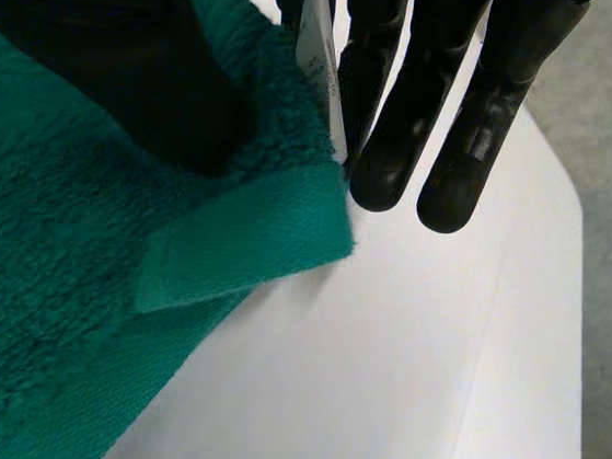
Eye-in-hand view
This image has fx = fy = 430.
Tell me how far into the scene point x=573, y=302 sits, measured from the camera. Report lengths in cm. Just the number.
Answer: 39.4
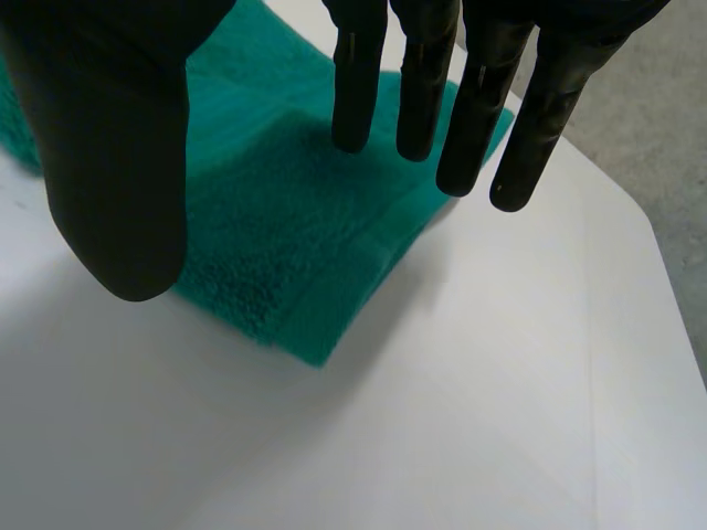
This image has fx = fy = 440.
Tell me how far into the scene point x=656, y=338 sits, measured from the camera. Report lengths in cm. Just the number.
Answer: 33.2
